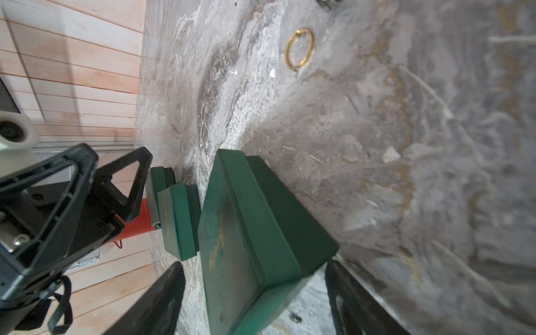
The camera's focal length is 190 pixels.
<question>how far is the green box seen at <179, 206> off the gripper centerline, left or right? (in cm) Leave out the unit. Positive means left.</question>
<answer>+9.8</answer>
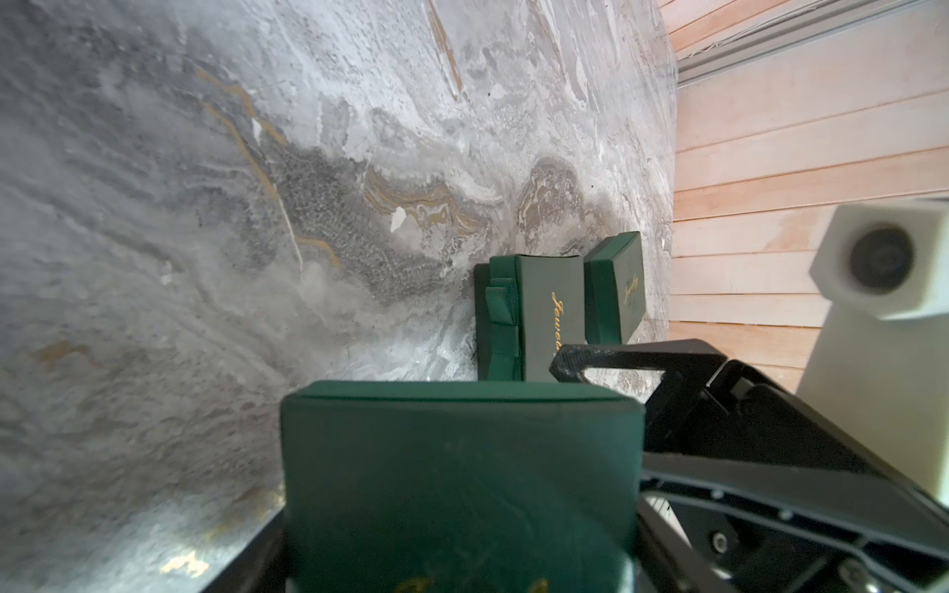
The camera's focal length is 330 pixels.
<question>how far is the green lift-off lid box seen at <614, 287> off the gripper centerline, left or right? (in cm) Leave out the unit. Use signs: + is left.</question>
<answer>-12.7</answer>
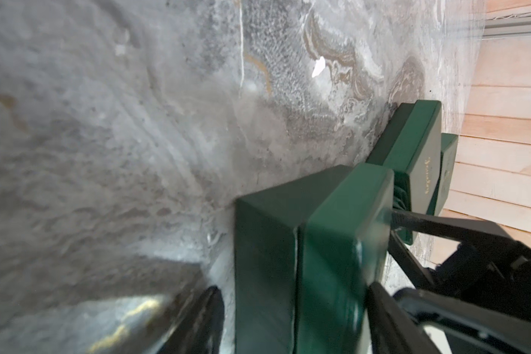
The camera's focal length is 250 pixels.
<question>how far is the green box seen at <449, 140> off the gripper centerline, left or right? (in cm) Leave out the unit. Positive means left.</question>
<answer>-18.1</answer>
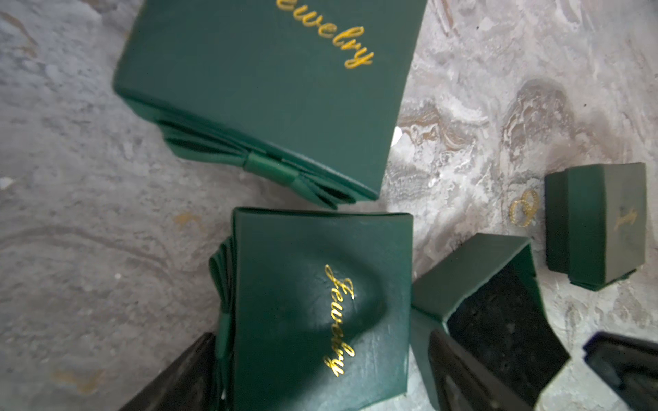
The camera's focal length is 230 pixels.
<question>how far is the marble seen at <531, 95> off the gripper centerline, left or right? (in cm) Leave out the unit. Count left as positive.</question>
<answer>-16.9</answer>
